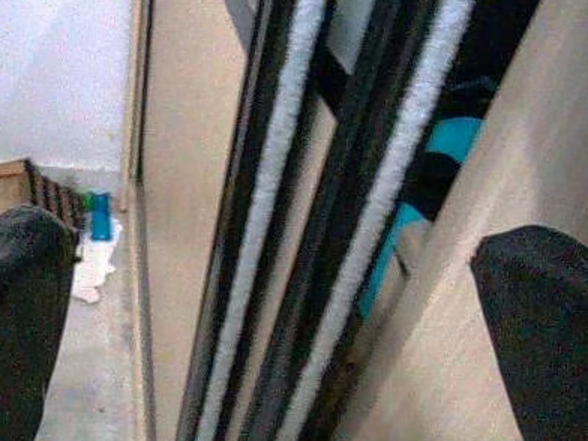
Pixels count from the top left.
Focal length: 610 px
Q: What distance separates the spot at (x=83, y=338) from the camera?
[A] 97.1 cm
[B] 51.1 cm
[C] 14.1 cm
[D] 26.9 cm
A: [A] 97.1 cm
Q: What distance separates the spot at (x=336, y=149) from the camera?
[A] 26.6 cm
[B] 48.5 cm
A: [A] 26.6 cm
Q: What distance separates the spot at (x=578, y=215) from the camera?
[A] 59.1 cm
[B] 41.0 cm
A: [B] 41.0 cm
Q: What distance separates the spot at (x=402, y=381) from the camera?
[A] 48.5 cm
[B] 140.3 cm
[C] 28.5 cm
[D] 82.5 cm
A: [A] 48.5 cm
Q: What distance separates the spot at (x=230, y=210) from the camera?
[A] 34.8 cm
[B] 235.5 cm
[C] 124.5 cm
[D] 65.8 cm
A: [A] 34.8 cm
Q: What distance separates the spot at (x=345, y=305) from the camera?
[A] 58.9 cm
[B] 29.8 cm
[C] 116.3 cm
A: [B] 29.8 cm
